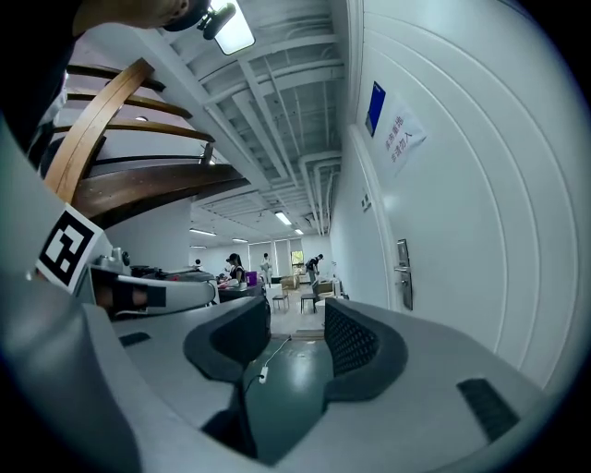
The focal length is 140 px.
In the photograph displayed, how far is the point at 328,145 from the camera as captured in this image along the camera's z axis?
4.745ft

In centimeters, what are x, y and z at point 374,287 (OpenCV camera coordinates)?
(64.0, 45.1, 101.0)

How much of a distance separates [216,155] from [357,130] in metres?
2.896

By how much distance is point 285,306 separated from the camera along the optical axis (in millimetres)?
3469

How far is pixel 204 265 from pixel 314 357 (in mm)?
4171

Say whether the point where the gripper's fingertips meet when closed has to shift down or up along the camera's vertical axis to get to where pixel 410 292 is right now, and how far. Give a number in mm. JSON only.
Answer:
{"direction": "down", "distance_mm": 215}

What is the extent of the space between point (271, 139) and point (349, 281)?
2319mm

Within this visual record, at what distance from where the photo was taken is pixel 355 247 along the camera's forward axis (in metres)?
1.580

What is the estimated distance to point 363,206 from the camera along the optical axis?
1.060 meters

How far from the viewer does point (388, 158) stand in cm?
54.9

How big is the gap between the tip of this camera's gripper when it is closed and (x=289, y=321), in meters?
3.084

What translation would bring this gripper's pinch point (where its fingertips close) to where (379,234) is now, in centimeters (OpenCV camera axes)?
(55.0, -4.4, 72.8)

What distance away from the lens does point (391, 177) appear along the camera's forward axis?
0.565 m

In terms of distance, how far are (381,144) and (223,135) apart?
1.376 meters

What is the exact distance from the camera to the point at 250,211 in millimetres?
3201

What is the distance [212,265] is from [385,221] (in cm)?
466.8

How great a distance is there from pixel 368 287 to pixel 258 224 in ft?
10.450

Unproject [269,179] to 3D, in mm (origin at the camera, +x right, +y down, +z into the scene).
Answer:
(-429, -841, 2102)

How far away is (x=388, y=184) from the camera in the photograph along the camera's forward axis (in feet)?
2.023

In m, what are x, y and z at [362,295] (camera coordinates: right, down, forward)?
(0.751, 0.709, 1.416)

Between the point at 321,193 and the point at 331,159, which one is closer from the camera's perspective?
the point at 331,159

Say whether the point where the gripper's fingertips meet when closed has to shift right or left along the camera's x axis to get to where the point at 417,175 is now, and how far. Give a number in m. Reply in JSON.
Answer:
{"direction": "right", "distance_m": 0.438}

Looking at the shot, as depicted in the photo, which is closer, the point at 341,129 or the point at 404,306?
the point at 404,306

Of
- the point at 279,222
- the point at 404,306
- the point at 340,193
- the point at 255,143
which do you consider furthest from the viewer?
the point at 279,222

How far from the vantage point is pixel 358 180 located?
3.526 ft

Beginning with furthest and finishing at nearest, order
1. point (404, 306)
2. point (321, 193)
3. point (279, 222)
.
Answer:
1. point (279, 222)
2. point (321, 193)
3. point (404, 306)

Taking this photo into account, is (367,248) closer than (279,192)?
Yes
